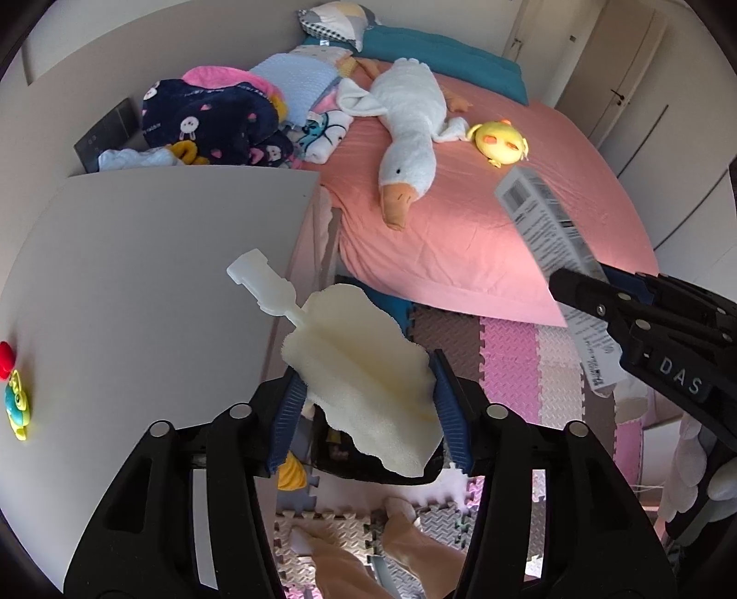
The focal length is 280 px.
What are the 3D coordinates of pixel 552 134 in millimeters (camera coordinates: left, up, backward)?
(-997, 867, -1143)

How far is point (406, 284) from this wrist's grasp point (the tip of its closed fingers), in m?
0.793

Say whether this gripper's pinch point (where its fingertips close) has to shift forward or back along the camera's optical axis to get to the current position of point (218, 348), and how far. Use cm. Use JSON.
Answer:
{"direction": "forward", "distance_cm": 5.2}

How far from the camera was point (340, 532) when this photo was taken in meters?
0.640

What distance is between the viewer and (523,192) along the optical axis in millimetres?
142

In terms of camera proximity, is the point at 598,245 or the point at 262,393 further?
the point at 598,245

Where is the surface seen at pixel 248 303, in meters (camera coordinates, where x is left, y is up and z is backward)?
(0.092, -0.008, -0.202)

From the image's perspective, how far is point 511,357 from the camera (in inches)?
39.86

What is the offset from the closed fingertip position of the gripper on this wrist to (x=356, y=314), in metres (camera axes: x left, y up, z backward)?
(0.005, 0.026, 0.017)

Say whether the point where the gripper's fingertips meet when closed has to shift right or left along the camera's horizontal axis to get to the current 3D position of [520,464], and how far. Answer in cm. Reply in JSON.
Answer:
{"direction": "right", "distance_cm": 3.6}

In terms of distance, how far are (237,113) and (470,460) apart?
1.757 feet

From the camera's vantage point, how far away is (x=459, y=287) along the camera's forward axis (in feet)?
2.945

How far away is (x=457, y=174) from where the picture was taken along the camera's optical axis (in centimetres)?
76.0

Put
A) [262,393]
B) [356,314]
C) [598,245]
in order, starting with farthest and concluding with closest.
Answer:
[598,245], [356,314], [262,393]

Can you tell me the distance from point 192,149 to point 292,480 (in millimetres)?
875

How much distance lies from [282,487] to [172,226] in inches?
31.65

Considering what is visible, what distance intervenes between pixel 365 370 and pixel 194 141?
1.657 feet

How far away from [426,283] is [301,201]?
69.1cm

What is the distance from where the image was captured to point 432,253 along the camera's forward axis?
0.775 metres

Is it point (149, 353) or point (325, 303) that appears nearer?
point (325, 303)

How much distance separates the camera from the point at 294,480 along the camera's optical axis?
0.704 metres

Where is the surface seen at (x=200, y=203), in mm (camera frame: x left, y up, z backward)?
(172, 90, -240)

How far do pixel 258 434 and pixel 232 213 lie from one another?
0.745 ft

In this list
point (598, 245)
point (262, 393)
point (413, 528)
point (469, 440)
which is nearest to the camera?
point (469, 440)

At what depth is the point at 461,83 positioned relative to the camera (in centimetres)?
124.5

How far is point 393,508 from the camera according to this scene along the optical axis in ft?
2.320

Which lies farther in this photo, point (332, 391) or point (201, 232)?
point (201, 232)
